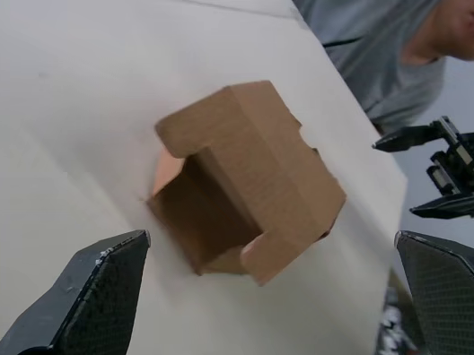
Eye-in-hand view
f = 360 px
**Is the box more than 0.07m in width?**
yes

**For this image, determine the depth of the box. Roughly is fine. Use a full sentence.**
The camera depth at the box is 0.18m.

